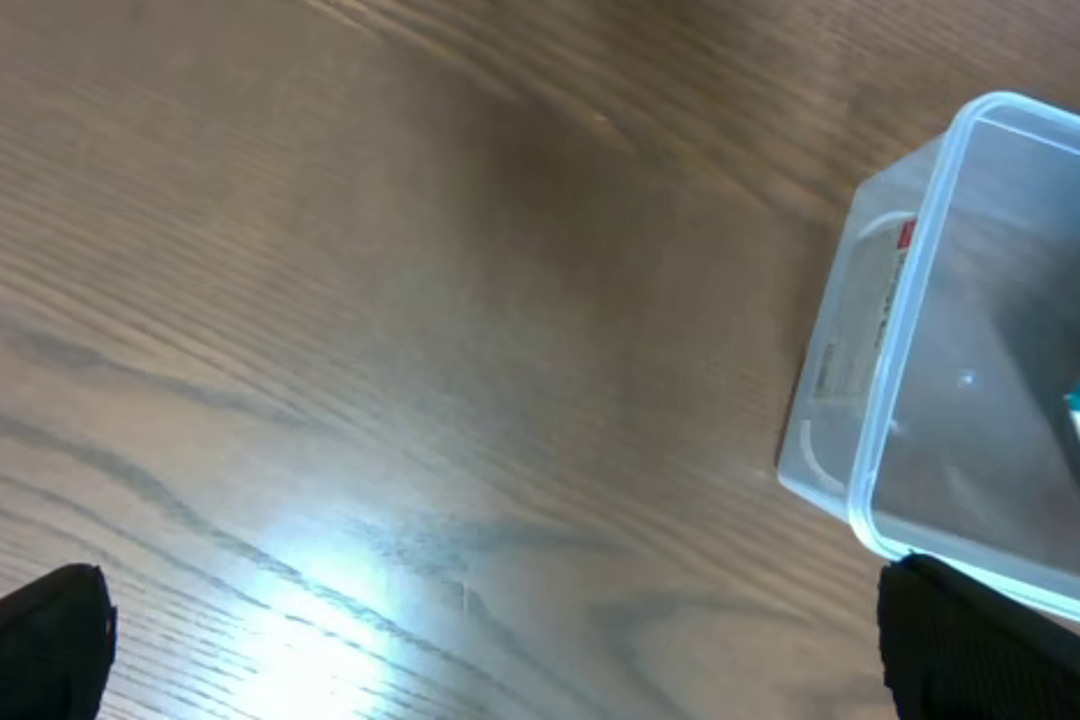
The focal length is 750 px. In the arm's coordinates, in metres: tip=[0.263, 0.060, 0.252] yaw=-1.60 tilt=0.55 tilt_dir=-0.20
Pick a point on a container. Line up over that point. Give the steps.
Container: at (1025, 236)
Going straight down, the gripper lands at: (458, 443)
Offset right in the picture ≈ 0.294 m
Offset up in the picture ≈ 0.110 m
Picture right, in the arm's axes = (cos(yaw), sin(yaw)) = (cos(-1.60), sin(-1.60)) = (-0.029, -1.000)
Picture up, in the arm's axes = (-sin(yaw), cos(yaw)) = (1.000, -0.029)
Move = offset right × picture right + offset up × picture up = 0.294 × (-0.029, -1.000) + 0.110 × (1.000, -0.029) = (0.101, -0.297) m
New position = tip + move = (0.263, 0.060) + (0.101, -0.297) = (0.364, -0.237) m
Length of the move = √(0.101² + (-0.297)²) = 0.314 m
Already lined up (within 0.02 m)? 0.314 ≥ 0.02, so no
